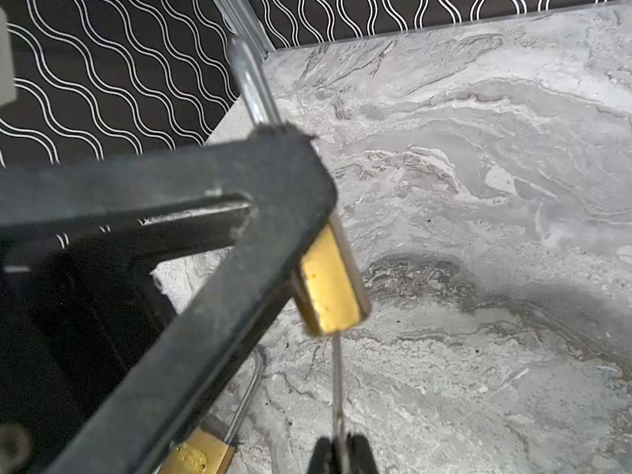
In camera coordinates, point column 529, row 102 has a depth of thirty-five centimetres.
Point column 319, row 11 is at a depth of sixty-two centimetres.
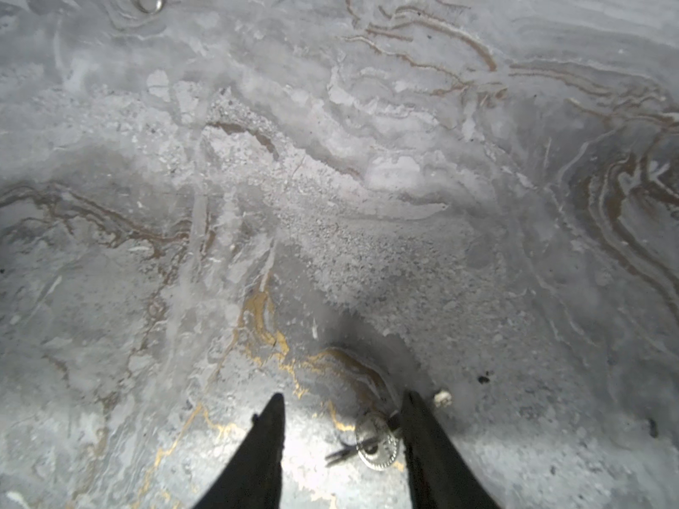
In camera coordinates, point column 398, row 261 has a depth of twelve centimetres.
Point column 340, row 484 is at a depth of twelve centimetres.
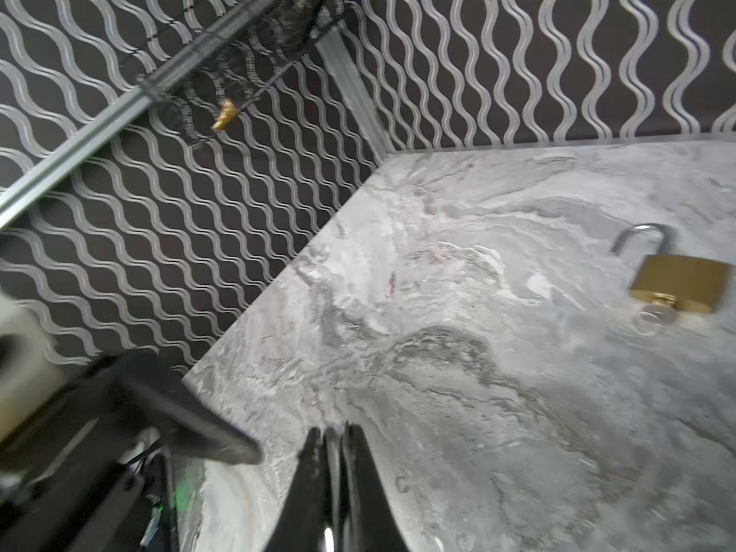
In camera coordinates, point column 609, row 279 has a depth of thirty-two centimetres.
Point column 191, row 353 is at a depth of sixty-six centimetres.
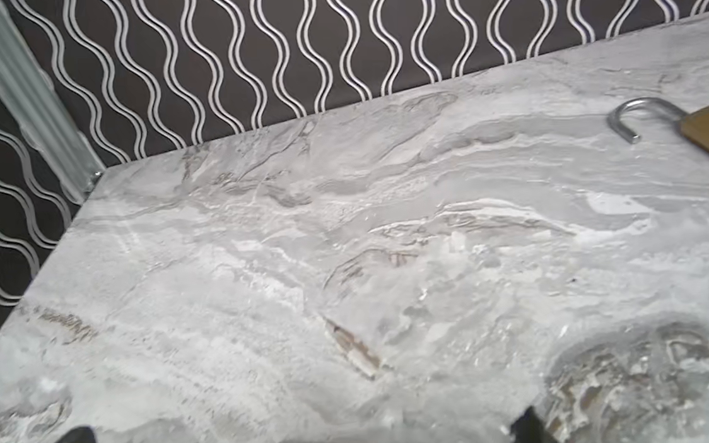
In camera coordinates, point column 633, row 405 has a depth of twenty centimetres.
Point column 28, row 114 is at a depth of forty-six centimetres.
